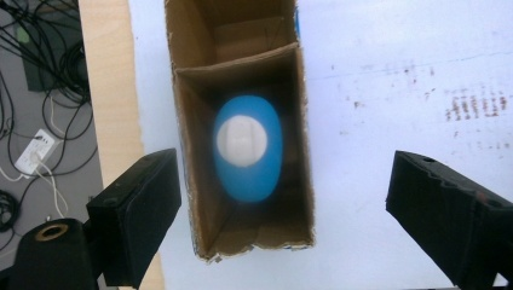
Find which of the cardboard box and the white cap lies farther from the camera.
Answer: The cardboard box
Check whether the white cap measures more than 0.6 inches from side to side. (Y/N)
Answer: Y
